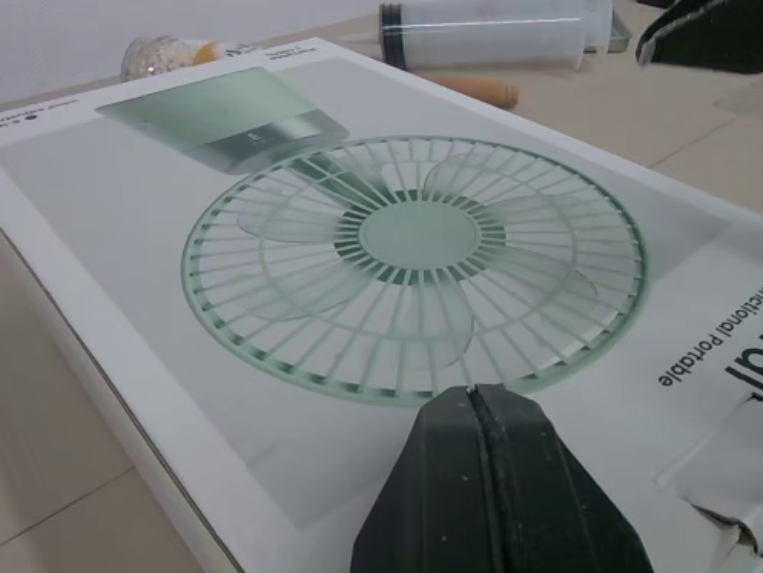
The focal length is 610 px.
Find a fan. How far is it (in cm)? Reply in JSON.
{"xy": [378, 269], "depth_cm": 13.9}
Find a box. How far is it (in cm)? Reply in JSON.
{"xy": [274, 246], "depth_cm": 14.4}
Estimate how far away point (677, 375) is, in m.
0.121
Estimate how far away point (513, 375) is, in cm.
12.1
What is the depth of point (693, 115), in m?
0.411
